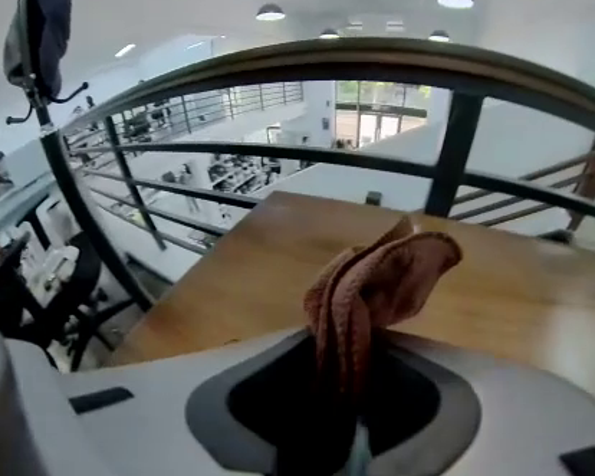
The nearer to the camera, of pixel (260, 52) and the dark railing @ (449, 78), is the dark railing @ (449, 78).
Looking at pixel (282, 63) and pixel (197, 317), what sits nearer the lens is pixel (197, 317).
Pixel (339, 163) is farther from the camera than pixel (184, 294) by 187 mm.
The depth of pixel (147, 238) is 1469 mm.
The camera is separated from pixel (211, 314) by 252 mm.
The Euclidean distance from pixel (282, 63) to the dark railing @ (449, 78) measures 312 mm.
